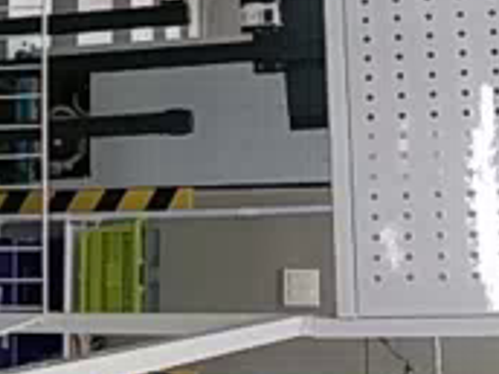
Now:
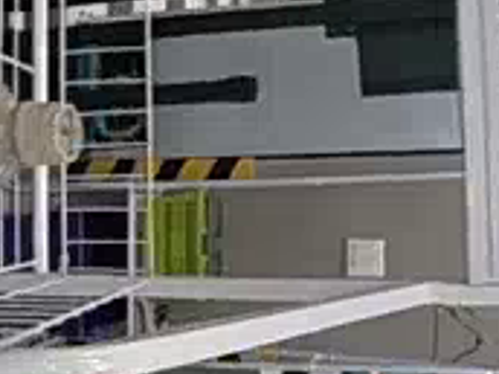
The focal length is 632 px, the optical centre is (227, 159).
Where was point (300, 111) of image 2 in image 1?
[238, 143]
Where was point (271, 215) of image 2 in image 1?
[210, 246]
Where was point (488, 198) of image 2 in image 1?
[354, 234]
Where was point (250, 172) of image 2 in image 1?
[188, 202]
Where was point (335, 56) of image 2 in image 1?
[263, 91]
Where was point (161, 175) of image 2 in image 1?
[101, 205]
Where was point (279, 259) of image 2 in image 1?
[218, 289]
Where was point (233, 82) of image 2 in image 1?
[170, 114]
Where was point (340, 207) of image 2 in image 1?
[277, 236]
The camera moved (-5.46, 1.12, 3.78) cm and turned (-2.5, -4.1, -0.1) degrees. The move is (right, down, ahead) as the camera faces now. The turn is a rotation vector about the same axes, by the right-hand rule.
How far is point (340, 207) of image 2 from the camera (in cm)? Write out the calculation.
Match in image 1: (277, 236)
Lens distortion: small
With the camera's turn undone = (277, 236) rotated by (2.5, 4.1, 0.1) degrees = (322, 209)
Parallax in x = 322 - 340 = -18 px
Pixels from centre = 322 - 227 = 95 px
Depth = (focal length * move right - pixels from centre * move ahead) / parallax = (632 * (-5.46) - 95 * 3.78) / (-18) = (-3450.72 - 359.1) / (-18) = -3809.82 / (-18) = 211.7 cm
